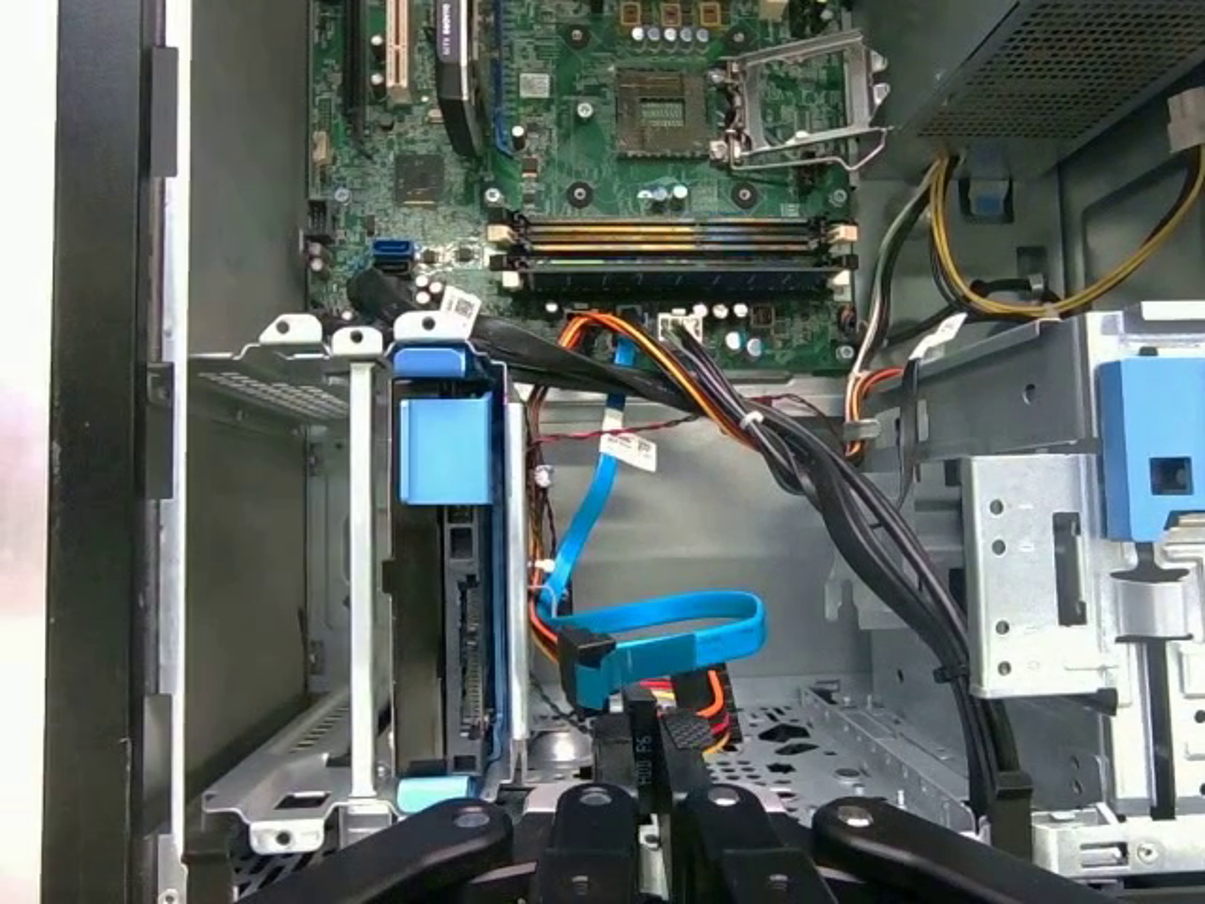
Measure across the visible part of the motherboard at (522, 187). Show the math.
Real size ~ 24.2 cm
Edge pixels: (311, 187), (851, 187)
Size in the image = 851 - 311 = 540 px
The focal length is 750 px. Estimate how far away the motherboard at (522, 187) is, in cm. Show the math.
Distance from the camera = focal length * real size / size in the image = 750 * 24.2 / 540 = 33.6 cm
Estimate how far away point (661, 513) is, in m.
0.347
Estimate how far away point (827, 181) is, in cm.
33.8
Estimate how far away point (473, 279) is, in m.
0.328
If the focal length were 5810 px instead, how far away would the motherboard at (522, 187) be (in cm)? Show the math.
Distance from the camera = focal length * real size / size in the image = 5810 * 24.2 / 540 = 260.4 cm
